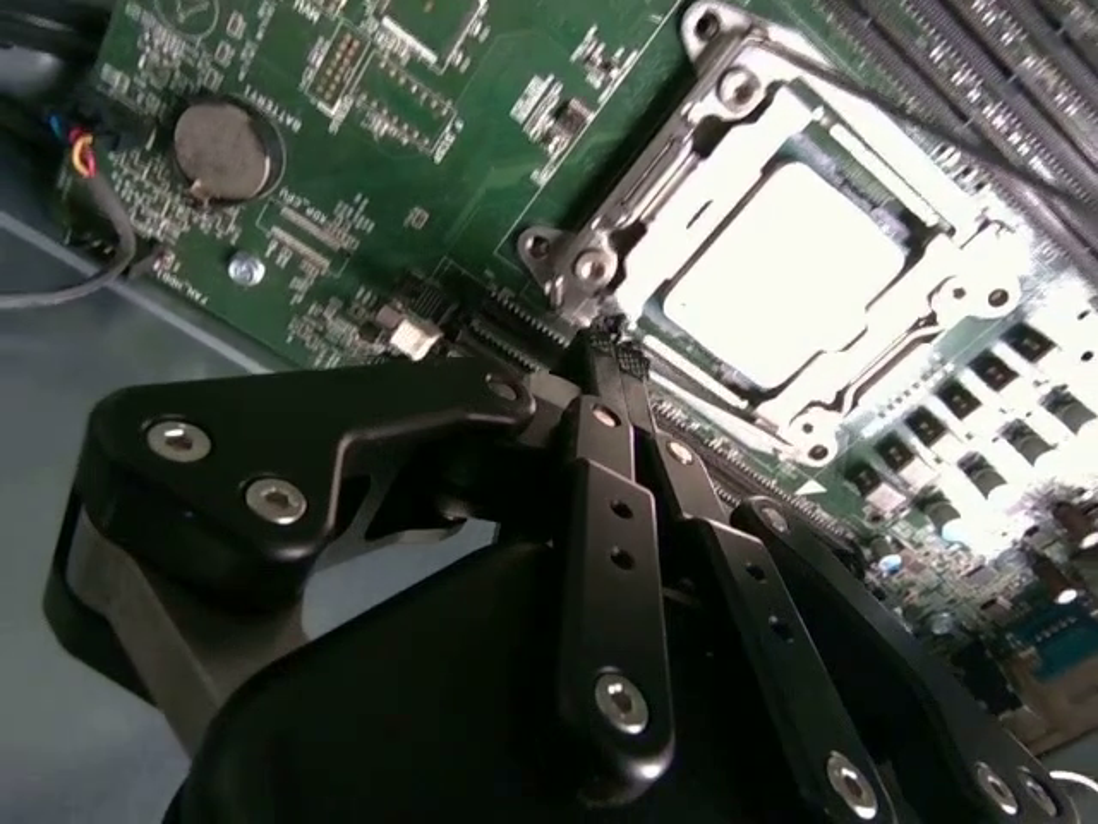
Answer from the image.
**Give your best guess for how wide the cpu at (783, 272) is. (Unit: centimeters) Answer in a sentence.**
The estimated width of the cpu at (783, 272) is 4.3 centimetres.

